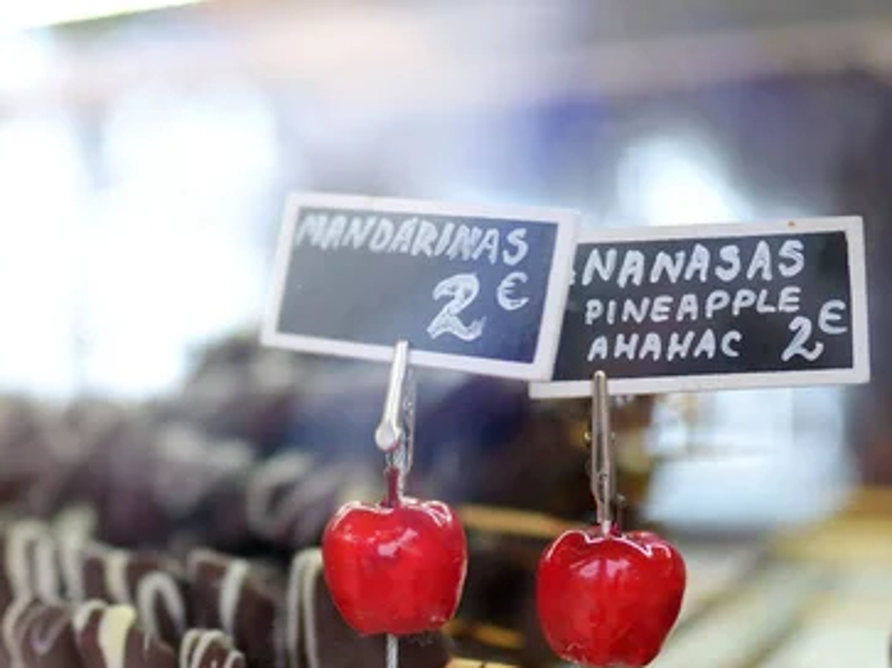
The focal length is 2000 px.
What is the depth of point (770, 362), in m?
0.483
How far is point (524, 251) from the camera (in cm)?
49.8
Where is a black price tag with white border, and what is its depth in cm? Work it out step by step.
Pixel: (716, 308)
Endpoints: (566, 322), (866, 293)
Apparent size = √((866 − 566)² + (322 − 293)²) = 301 px
Real size ≈ 7.4 cm
Distance = focal length × real size / apparent size = 2000 × 7.4 / 301 = 49.2 cm
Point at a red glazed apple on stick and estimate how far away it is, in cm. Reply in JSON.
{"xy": [396, 543], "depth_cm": 48.6}
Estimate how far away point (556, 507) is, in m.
0.631
